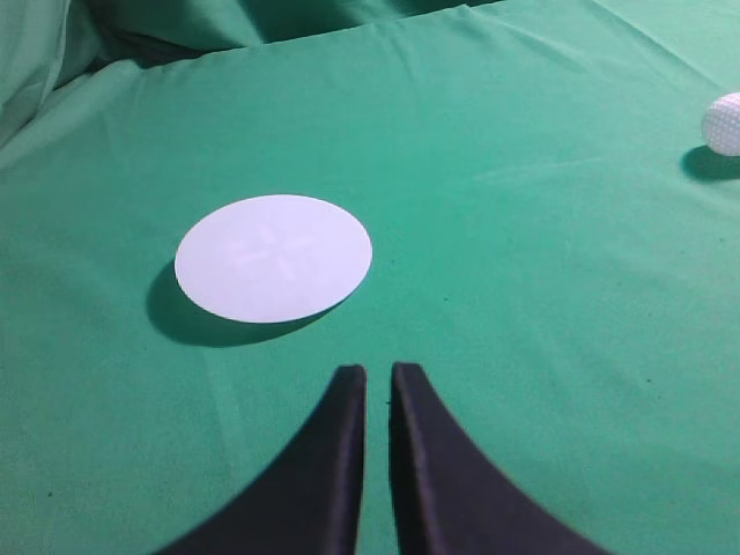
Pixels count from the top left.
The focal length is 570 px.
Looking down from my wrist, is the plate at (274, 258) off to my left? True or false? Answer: True
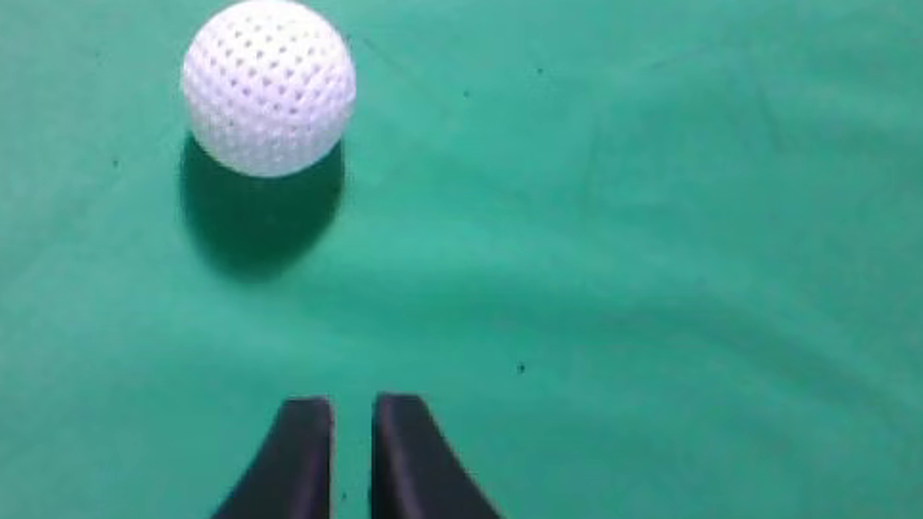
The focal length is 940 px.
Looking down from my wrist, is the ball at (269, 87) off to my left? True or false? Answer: True
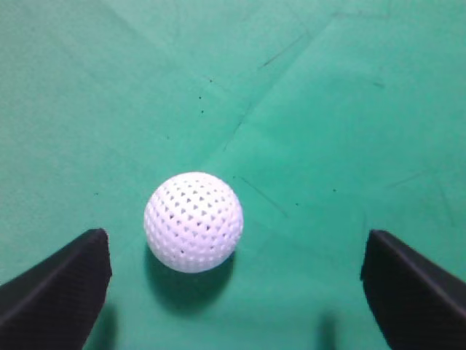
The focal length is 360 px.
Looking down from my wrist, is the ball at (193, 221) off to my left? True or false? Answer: True
